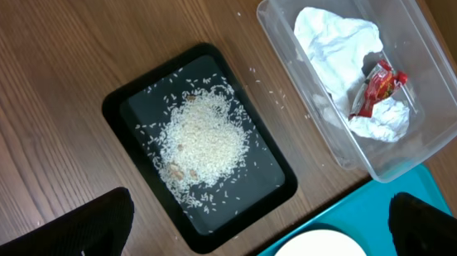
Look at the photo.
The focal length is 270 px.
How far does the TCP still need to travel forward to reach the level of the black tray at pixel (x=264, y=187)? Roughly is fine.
268 mm

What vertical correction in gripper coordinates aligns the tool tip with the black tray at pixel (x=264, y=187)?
down: 237 mm

